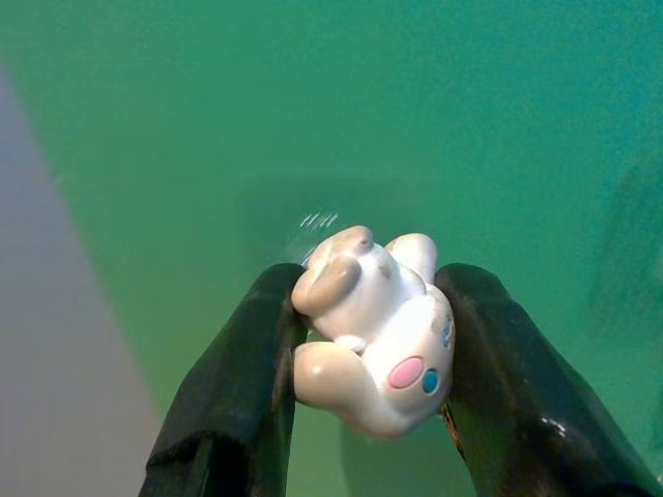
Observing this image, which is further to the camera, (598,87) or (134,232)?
(134,232)

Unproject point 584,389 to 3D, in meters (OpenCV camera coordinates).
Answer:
(0.037, 0.021, 0.062)

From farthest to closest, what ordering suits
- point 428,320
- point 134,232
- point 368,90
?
point 134,232
point 368,90
point 428,320

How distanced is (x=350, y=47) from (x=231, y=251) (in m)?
0.069

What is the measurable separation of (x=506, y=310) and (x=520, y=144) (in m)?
0.044

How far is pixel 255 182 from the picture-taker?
4.55 inches

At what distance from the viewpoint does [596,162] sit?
0.098m

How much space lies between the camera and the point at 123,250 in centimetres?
14.6

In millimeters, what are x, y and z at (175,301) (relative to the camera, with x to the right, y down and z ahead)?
(-57, 19, 152)

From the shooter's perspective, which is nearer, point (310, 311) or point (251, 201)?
point (310, 311)

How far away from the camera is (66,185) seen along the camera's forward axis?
0.445 ft

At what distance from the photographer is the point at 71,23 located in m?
0.104

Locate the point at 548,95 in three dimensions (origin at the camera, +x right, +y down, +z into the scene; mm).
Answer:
(48, -34, 94)

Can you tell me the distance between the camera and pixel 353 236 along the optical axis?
8.3 centimetres

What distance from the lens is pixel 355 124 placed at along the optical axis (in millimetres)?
102

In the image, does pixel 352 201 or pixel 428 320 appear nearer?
pixel 428 320

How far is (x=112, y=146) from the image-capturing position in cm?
12.1

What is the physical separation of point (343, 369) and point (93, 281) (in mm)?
131

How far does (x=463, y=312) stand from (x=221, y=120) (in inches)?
2.98

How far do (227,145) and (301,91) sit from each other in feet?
0.084

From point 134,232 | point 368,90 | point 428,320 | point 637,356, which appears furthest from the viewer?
point 134,232

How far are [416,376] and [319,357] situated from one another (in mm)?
17

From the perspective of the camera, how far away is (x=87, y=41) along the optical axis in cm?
10.6
